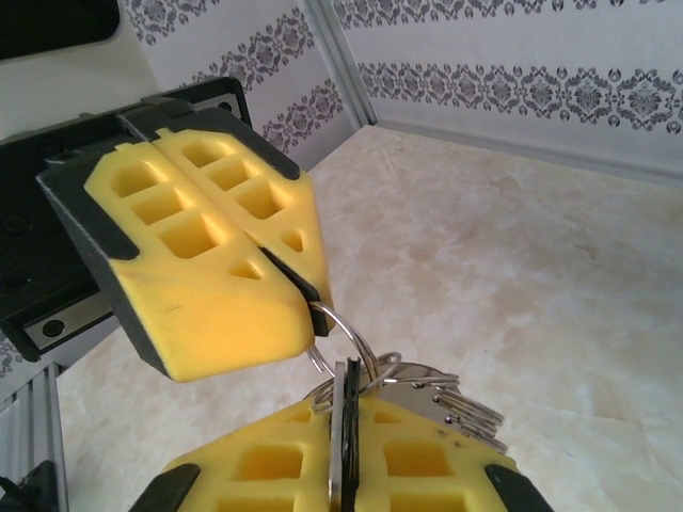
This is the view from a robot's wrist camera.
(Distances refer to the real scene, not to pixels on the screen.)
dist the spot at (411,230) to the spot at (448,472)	50.5 cm
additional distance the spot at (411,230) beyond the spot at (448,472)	49.4 cm
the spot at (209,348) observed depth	8.9 cm
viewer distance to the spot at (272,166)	10.7 cm
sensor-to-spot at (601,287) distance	39.3 cm
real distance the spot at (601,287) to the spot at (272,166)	39.1 cm
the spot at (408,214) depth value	58.4 cm
